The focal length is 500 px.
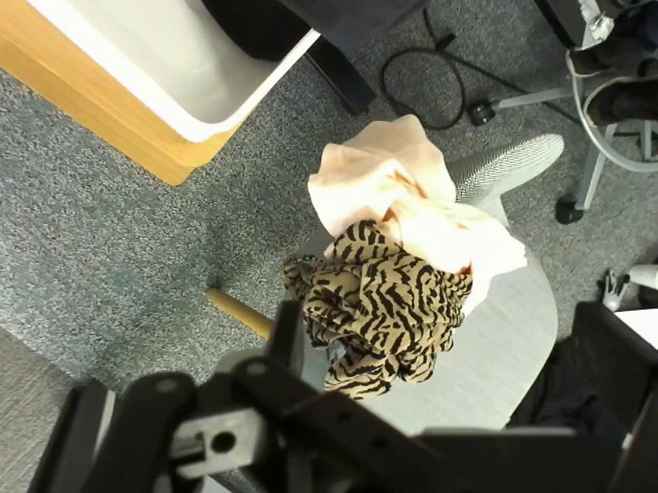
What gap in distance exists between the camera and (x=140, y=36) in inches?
18.38

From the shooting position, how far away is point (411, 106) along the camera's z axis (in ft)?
4.21

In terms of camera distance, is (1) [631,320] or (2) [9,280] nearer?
(2) [9,280]

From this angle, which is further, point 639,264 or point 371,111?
point 639,264

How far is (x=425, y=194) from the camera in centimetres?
41.1

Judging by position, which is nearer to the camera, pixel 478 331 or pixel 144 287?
pixel 478 331

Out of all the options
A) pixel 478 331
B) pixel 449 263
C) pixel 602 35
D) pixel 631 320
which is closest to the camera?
pixel 449 263

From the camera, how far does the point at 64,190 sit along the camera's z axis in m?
1.02

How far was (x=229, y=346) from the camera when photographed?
3.912ft

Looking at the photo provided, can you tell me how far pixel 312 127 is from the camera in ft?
3.86

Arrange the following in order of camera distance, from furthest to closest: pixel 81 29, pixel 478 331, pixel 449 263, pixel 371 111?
pixel 371 111
pixel 478 331
pixel 449 263
pixel 81 29

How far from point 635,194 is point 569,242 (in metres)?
0.30

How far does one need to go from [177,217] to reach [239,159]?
187mm

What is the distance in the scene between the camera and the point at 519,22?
1352 millimetres

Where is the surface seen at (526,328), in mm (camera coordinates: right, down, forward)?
(352, 146, 887)

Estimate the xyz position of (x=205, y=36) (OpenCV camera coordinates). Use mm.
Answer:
(-116, -199, 481)

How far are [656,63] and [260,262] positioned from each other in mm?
997

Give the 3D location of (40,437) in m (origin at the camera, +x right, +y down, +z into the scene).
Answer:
(-0.592, 0.393, 1.052)

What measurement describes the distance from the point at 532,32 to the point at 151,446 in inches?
60.60

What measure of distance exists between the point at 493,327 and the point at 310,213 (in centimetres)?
53.0

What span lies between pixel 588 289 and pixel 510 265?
1.31 meters

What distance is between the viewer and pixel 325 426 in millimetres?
88

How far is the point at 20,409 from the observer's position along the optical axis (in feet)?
3.40
